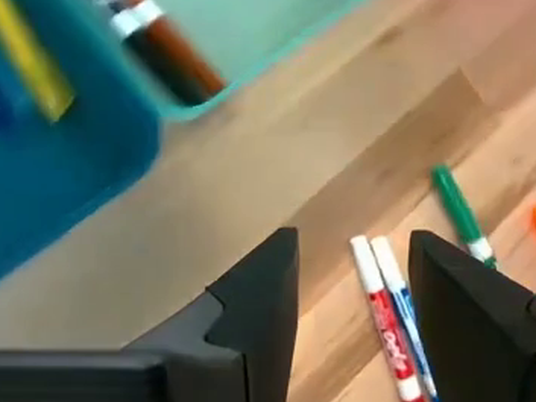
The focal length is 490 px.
Question: The blue bin at column 9, row 29 closer than 500 mm to the fingertips? Yes or no?
Answer: Yes.

